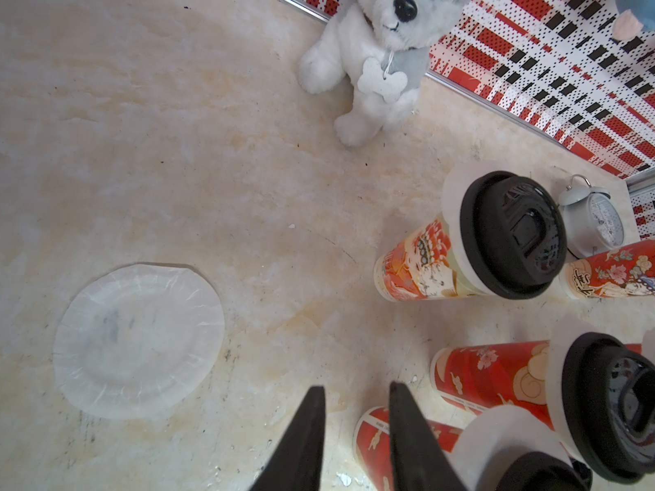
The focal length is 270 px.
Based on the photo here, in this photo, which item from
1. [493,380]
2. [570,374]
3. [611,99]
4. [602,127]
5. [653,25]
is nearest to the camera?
[570,374]

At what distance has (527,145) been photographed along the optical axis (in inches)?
20.45

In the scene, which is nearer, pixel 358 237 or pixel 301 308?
pixel 301 308

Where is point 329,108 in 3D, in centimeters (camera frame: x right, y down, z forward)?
(0.5, -17.9, 38.5)

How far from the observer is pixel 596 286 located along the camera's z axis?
1.295ft

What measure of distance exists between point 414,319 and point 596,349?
18.2cm

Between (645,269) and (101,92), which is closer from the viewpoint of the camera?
(101,92)

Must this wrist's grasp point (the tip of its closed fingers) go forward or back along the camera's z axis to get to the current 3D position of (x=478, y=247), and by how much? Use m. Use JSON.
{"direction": "forward", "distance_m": 0.079}

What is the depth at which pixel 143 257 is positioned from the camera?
0.274 m

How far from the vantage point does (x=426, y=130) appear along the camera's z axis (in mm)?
437

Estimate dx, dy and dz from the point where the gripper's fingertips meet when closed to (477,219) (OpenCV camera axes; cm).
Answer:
(9.0, -6.5, 8.0)

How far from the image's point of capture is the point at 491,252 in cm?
16.9

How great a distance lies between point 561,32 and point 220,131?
1.851ft

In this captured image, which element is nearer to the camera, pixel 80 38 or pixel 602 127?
pixel 80 38

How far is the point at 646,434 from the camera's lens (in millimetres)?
161

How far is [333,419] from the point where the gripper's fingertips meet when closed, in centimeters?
22.1

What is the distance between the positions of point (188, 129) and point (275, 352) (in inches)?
9.56

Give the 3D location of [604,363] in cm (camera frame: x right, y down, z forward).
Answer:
(18.7, 7.5, 16.8)

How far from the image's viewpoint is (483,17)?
0.429 metres

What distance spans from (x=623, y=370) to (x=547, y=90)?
569 mm

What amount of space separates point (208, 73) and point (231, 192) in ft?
0.476

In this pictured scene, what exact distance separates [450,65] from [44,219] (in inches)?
24.59

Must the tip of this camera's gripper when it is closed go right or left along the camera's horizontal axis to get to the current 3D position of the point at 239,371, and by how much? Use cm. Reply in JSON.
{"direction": "left", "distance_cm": 9.2}

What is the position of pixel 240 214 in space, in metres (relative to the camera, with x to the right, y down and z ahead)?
(-0.092, -0.032, 0.310)

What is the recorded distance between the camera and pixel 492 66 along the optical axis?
501 millimetres

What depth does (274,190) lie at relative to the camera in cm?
32.9

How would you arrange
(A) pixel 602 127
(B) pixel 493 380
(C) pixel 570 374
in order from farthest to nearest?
(A) pixel 602 127
(B) pixel 493 380
(C) pixel 570 374
